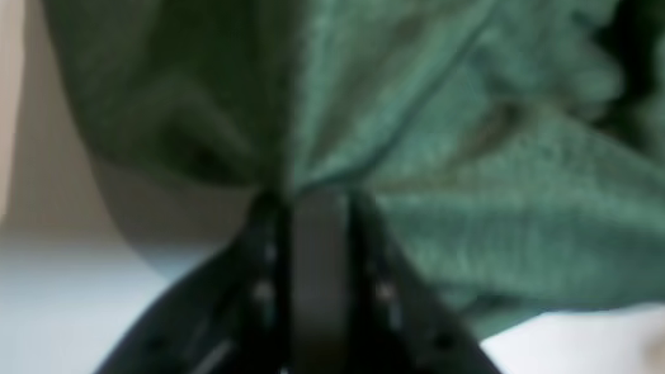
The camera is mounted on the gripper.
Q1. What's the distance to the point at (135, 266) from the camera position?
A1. ~180 millimeters.

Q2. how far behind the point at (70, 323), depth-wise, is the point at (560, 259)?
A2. ~37 millimeters.

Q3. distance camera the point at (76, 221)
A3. ~175 millimeters.

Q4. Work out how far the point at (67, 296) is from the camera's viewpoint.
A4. ~172 millimeters.

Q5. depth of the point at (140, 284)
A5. ~180 millimeters.

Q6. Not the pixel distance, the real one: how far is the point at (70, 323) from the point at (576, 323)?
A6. ~184 millimeters.

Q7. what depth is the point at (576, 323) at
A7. ~261 millimeters.

